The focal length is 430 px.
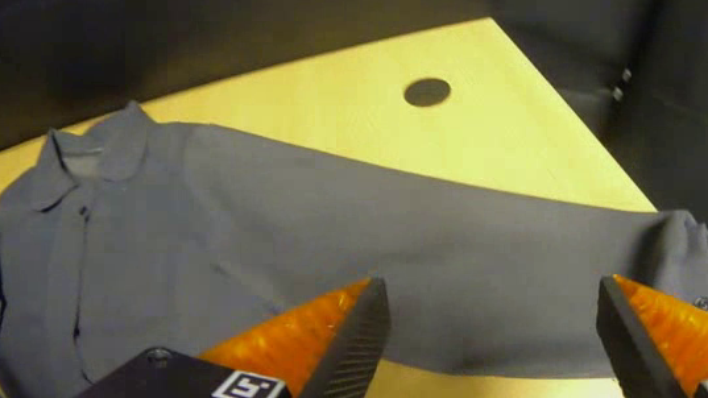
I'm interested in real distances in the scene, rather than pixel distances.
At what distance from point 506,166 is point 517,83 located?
0.412 ft

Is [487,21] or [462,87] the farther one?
[487,21]

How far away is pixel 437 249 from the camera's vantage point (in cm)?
29.0

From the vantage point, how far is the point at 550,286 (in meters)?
0.25

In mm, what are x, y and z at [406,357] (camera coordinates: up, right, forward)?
(-119, 26, 260)

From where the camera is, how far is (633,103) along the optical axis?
535 millimetres

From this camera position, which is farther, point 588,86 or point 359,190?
point 588,86

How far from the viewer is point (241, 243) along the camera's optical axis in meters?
0.33

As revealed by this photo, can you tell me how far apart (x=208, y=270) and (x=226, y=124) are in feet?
0.64

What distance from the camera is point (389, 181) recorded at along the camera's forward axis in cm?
33.0

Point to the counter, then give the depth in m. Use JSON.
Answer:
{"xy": [379, 115], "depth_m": 0.401}

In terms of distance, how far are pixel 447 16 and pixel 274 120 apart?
0.944ft

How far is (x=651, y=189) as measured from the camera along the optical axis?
1.861 feet

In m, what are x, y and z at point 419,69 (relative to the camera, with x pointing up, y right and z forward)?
(0.160, 0.069, 0.437)

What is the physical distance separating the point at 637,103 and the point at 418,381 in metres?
0.56

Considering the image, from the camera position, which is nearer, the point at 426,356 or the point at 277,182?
the point at 426,356

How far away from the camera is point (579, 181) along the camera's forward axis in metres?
0.30

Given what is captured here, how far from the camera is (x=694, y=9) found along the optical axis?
1.159 feet
